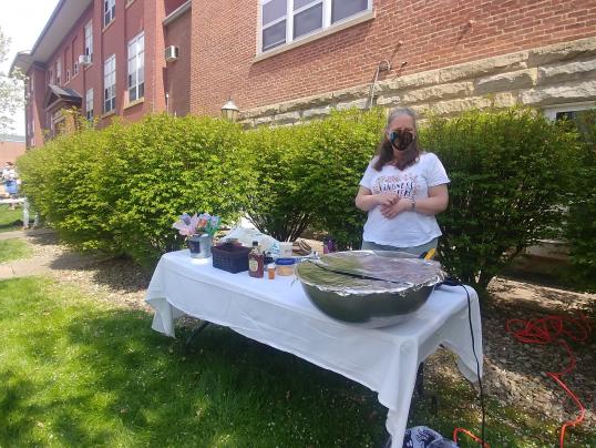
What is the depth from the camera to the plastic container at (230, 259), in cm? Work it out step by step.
Opposite edges: (211, 257), (248, 257)
True size across the view ≈ 24.9 cm
Apparent size = 248 − 211 = 37 px
Focal length ≈ 400 px
Depth = focal length × true size / apparent size = 400 × 24.9 / 37 = 269.2 cm
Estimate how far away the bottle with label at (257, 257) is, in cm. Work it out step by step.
Opposite edges: (256, 241), (256, 277)
True size across the view ≈ 23.6 cm
Apparent size = 277 − 241 = 36 px
Depth = focal length × true size / apparent size = 400 × 23.6 / 36 = 262.2 cm
